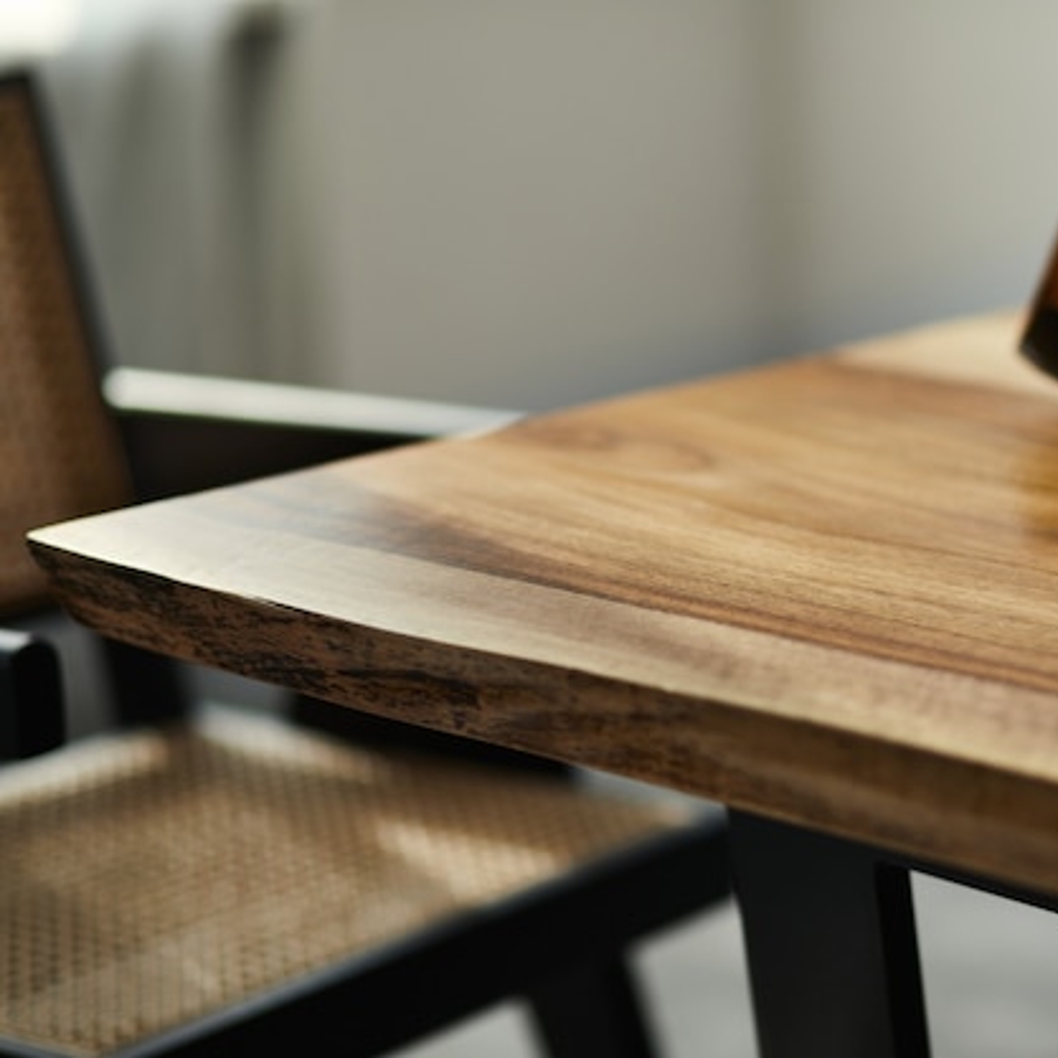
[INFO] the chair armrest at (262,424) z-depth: 270 centimetres
